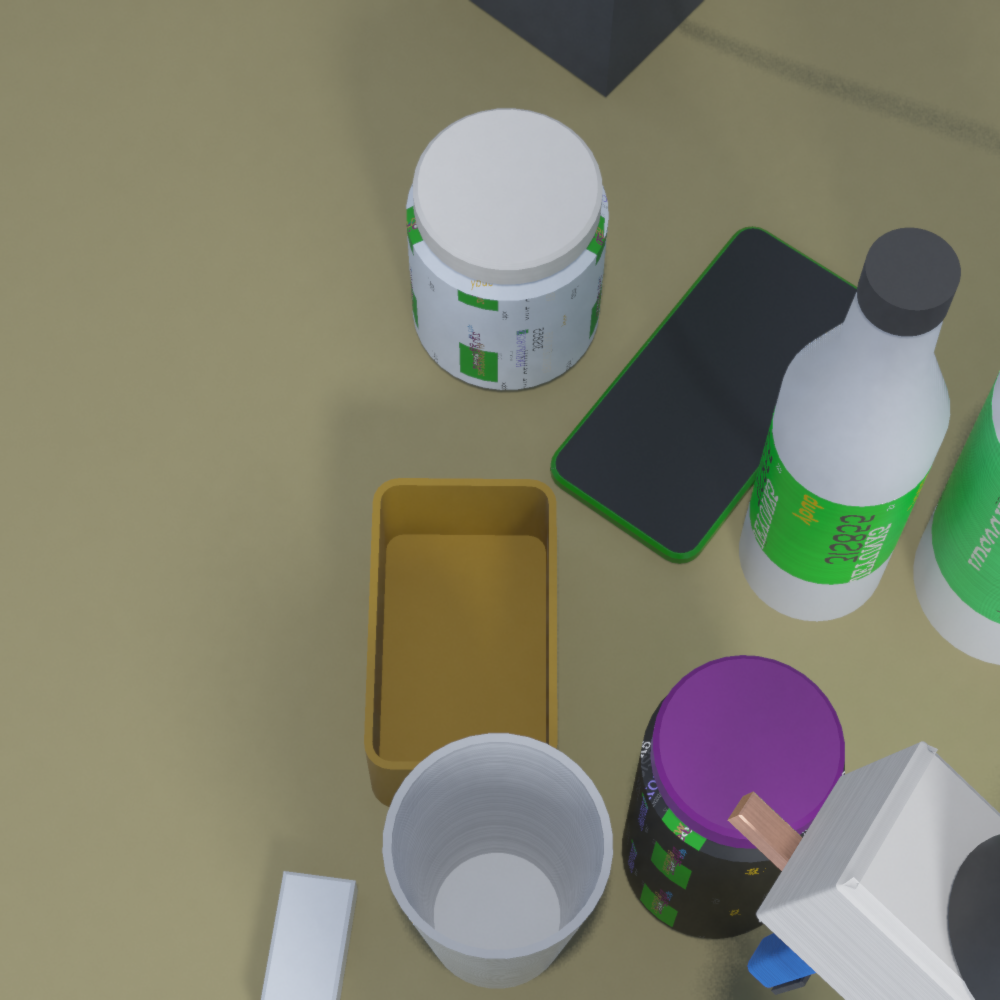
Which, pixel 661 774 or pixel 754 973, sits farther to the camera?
pixel 661 774

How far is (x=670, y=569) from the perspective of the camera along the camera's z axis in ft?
2.86

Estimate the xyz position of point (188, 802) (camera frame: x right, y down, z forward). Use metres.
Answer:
(-0.122, 0.119, 0.830)

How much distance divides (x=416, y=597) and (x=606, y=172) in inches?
8.73

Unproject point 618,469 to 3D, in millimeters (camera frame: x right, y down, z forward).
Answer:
(49, -13, 881)

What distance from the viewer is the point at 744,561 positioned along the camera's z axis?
2.833 ft

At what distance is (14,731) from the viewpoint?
842mm

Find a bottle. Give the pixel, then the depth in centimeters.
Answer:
(853, 436), 72.4 centimeters

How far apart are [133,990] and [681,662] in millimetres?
249

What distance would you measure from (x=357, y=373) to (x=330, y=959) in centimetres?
25.6

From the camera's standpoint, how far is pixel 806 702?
700mm

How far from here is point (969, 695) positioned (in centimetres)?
85.0

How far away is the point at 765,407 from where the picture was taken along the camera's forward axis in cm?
89.3

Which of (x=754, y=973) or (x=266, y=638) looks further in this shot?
(x=266, y=638)

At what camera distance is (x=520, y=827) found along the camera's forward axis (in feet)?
2.60

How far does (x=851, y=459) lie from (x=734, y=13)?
332mm

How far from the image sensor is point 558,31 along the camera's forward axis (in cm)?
95.1
